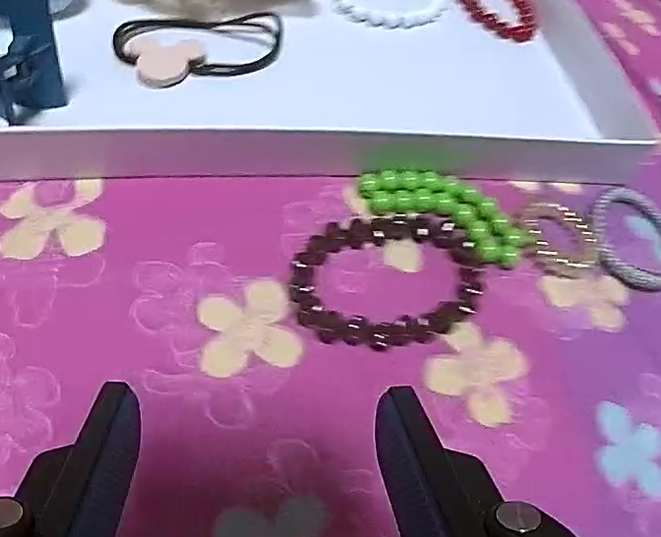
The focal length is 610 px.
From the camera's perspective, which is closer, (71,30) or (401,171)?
(401,171)

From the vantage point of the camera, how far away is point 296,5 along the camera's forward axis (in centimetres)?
30.8

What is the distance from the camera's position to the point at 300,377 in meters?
0.199

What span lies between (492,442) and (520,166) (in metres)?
0.124

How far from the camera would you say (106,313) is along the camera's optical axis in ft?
0.647

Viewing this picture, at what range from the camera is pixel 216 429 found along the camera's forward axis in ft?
0.604

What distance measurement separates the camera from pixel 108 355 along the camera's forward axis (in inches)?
7.45

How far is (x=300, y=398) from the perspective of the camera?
0.195 m

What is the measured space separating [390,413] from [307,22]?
0.247 m

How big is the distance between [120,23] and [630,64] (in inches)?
12.18

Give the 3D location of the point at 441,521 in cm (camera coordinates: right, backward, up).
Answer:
(1.7, -8.1, -3.6)

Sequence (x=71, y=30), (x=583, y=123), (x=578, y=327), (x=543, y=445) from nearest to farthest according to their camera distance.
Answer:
1. (x=543, y=445)
2. (x=578, y=327)
3. (x=71, y=30)
4. (x=583, y=123)

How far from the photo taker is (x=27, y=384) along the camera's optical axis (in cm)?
17.8

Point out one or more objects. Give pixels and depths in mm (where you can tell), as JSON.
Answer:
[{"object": "pink mouse-shaped charm", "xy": [199, 49], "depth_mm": 266}, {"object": "shallow white rectangular tray", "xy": [283, 153], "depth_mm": 232}, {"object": "bright green beaded bracelet", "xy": [446, 204]}, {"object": "grey woven elastic band", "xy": [640, 239]}, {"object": "dark maroon beaded bracelet", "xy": [385, 281]}, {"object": "red bead bracelet", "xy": [497, 4]}]

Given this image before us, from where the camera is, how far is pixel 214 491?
17.3 centimetres

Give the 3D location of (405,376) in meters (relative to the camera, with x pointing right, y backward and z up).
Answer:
(0.026, -0.206, -0.037)

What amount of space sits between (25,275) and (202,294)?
65 millimetres

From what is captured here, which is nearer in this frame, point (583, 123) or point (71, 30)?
point (71, 30)
